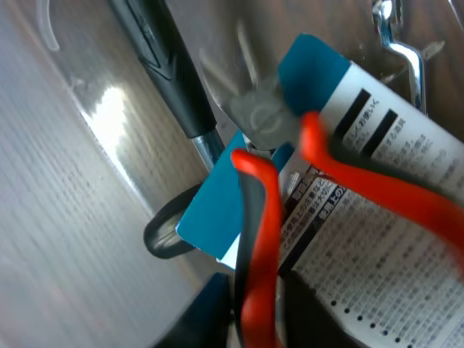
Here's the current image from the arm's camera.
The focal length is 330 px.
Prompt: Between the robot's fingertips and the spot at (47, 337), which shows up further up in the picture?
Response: The robot's fingertips.

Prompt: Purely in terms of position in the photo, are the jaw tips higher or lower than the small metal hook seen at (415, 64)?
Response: Lower.

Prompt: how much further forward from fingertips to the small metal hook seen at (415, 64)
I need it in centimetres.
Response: Roughly 7.4cm.

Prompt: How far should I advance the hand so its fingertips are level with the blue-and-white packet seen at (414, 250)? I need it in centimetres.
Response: Roughly 1.7cm.

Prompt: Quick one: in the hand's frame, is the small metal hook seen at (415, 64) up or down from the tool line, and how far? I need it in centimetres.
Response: 5.8cm up.

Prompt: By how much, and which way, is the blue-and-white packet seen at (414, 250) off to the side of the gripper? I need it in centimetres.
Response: 5.5cm to the right.

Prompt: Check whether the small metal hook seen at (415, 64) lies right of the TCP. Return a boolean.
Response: True

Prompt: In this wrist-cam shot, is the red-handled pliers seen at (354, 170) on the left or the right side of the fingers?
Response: Right.

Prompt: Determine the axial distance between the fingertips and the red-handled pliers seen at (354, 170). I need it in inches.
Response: Roughly 0.7in.

